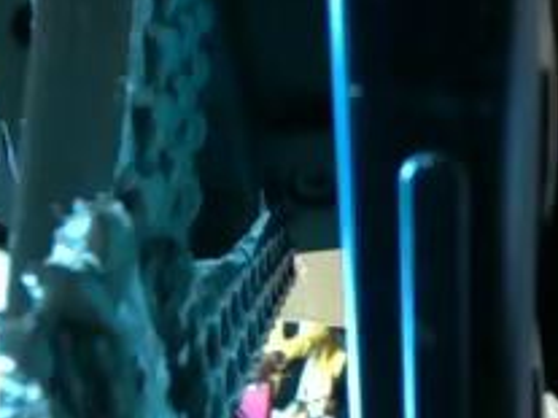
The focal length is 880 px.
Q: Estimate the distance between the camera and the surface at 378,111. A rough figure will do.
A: about 2 inches
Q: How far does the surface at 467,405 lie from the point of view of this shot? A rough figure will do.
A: about 2 inches
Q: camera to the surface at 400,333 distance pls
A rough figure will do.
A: about 2 inches
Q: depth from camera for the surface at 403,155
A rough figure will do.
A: about 2 inches
